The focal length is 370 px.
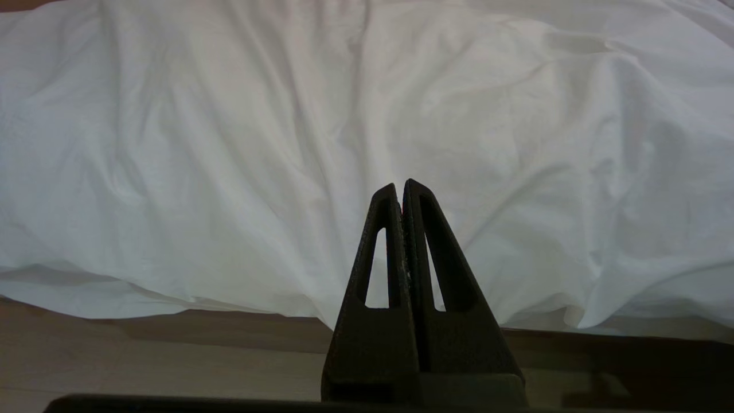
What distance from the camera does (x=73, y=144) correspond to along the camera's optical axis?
414mm

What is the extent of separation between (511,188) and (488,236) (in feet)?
0.16

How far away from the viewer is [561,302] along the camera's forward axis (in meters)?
0.35

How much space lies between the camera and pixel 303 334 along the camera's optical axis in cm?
77.4

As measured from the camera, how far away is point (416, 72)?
41.6cm

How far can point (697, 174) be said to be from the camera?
0.33 m

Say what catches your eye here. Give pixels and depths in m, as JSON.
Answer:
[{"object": "floor", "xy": [143, 355], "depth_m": 0.854}]

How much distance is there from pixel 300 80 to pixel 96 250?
0.982 feet

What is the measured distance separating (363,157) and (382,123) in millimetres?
44

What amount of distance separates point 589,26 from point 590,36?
0.05 metres

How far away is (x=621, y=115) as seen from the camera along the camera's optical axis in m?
0.36

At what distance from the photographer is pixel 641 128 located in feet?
1.15

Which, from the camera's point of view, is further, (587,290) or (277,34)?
(277,34)

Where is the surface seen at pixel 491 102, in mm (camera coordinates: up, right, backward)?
(110, 126, -377)

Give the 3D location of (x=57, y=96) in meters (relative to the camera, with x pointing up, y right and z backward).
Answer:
(0.141, -0.376, -0.449)

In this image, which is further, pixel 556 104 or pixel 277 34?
pixel 277 34

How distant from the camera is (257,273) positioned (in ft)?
1.24

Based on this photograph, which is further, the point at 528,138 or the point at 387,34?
the point at 387,34
